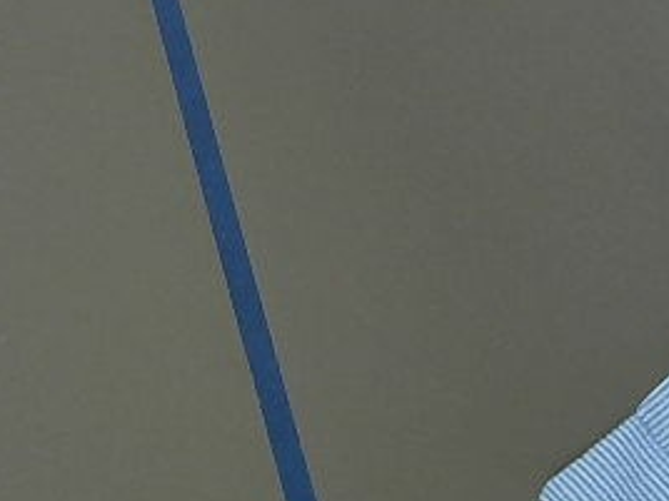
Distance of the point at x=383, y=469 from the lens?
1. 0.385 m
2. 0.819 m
1
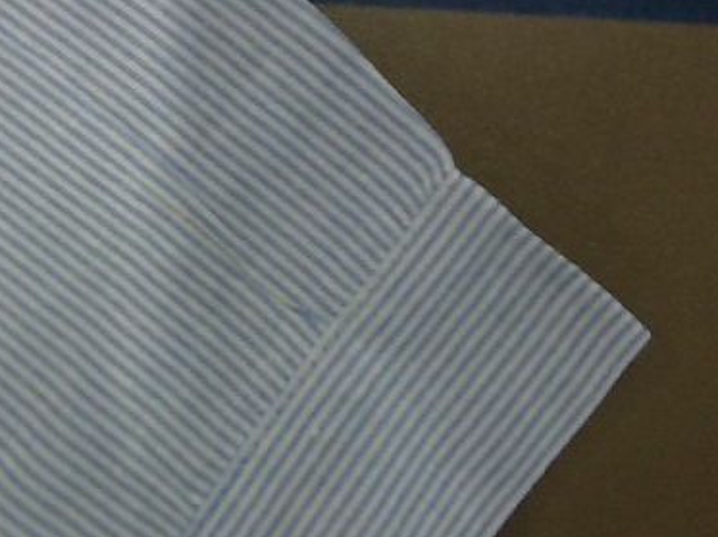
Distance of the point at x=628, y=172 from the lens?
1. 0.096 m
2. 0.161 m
2
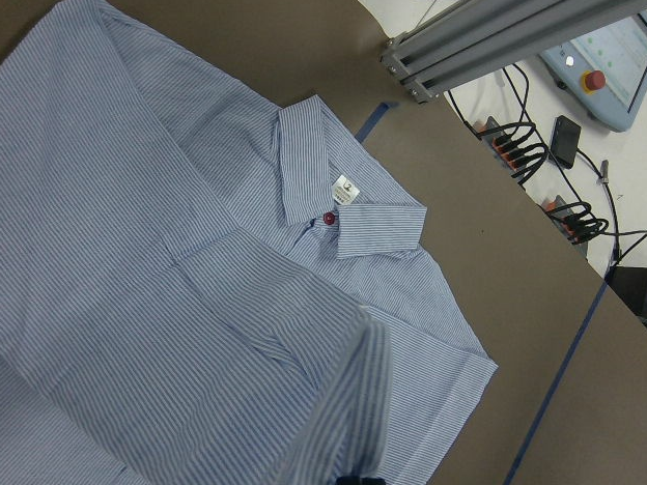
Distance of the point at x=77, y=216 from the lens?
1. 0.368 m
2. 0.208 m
1
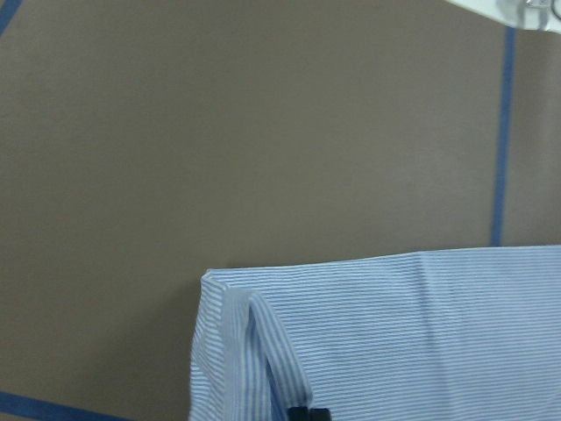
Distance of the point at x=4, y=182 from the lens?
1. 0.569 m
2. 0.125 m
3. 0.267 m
3
